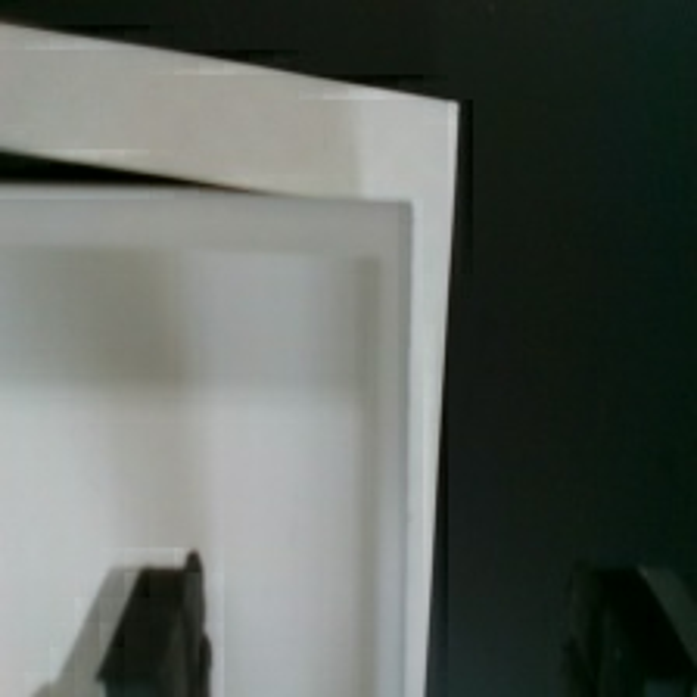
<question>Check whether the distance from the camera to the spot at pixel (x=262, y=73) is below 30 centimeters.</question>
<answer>yes</answer>
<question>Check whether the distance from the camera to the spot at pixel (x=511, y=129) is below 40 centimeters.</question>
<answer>yes</answer>
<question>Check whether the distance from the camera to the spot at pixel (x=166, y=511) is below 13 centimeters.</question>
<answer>no</answer>
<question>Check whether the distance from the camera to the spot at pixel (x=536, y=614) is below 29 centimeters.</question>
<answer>yes</answer>
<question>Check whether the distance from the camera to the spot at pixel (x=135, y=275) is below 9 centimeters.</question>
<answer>no</answer>
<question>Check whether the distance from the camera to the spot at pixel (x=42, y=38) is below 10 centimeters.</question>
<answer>no</answer>
